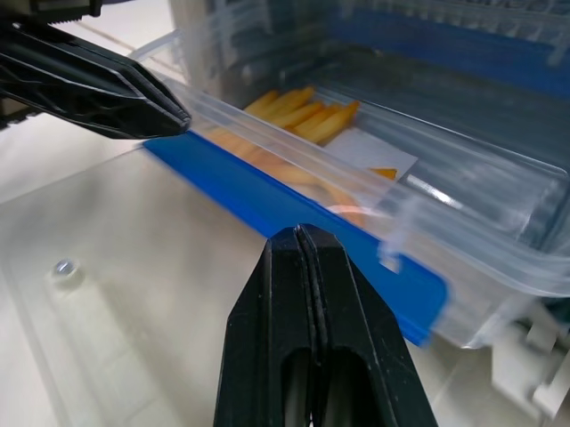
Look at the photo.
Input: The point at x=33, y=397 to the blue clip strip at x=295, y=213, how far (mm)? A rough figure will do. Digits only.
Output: 142
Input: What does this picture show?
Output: It shows black gripper fingers near a clear plastic container that has a blue strip on its side and yellow-orange items inside.
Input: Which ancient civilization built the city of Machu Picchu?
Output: The Inca
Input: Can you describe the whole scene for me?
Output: A clear plastic container with a blue strip along its side sits open, with some yellow-orange items and a pale piece of something inside. Black gripper fingers reach in from the left and from the bottom of the view. A pale, flat translucent piece lies on the light surface in front.
